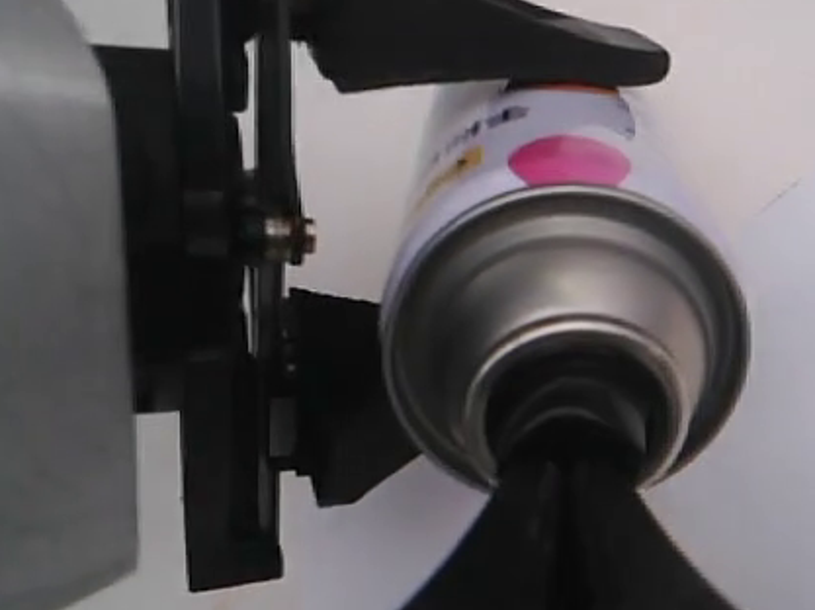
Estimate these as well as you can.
the spray can seen at (561, 288) distance to camera: 0.14 meters
